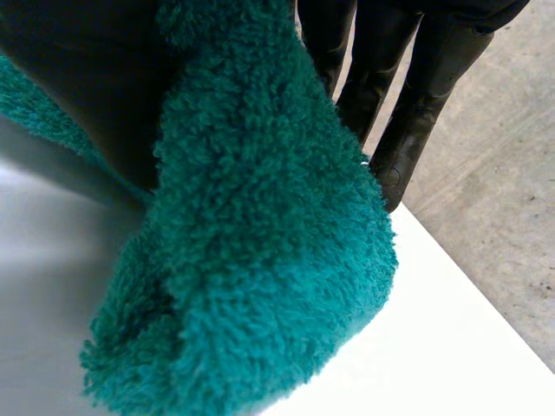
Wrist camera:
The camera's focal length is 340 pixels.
the spot at x=452, y=98 z-depth (cm) = 60.4
the spot at x=483, y=156 depth (from camera) (cm) = 56.8
the spot at x=502, y=171 depth estimate (cm) = 55.0
the spot at x=486, y=143 depth estimate (cm) = 56.7
distance the spot at x=452, y=98 to the spot at x=483, y=156 (cm) = 11.9
sensor-to-spot at x=386, y=106 distance (cm) = 67.5
the spot at x=447, y=107 observed depth (cm) = 60.9
the spot at x=383, y=126 z-depth (cm) = 67.4
